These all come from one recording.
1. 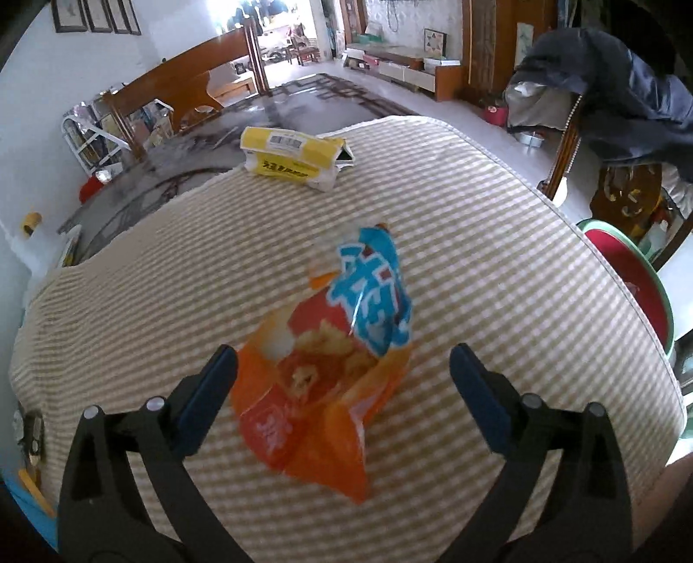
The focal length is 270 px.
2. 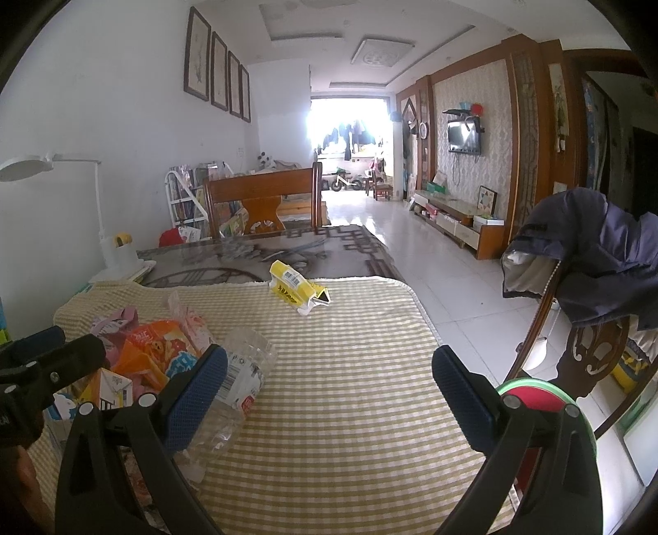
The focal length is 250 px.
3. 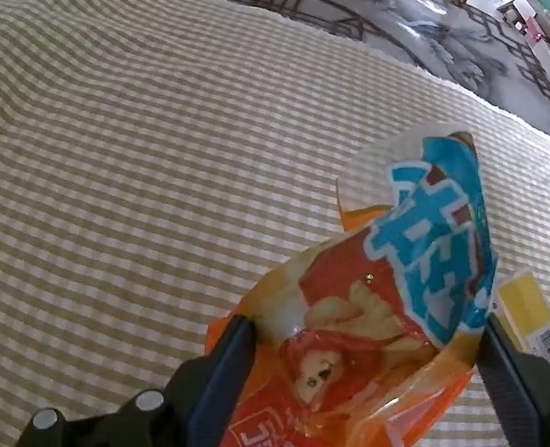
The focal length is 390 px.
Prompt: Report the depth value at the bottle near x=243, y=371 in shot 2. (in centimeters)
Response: Around 22 centimetres.

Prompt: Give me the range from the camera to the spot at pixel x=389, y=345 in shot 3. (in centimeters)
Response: It's roughly 9 centimetres from the lens.

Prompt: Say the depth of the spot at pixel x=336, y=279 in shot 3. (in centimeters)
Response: 10 centimetres or so.

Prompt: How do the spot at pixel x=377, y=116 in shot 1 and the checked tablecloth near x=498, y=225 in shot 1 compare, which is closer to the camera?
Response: The closer one is the checked tablecloth near x=498, y=225 in shot 1.

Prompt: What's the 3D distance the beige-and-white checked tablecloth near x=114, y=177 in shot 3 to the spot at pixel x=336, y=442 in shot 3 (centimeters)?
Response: I get 19 centimetres.

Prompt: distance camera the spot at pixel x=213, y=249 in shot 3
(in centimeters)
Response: The spot at pixel x=213, y=249 in shot 3 sits about 21 centimetres away.

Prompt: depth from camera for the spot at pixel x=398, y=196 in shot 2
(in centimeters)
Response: Estimated at 480 centimetres.

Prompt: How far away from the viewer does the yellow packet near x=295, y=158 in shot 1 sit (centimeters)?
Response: 24 centimetres, roughly.

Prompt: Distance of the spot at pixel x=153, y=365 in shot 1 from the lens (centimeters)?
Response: 16 centimetres or so.

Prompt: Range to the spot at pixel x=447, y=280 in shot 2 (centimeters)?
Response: 195 centimetres, roughly.

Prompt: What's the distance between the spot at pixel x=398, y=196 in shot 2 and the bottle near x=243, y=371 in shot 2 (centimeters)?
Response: It comes to 510 centimetres.

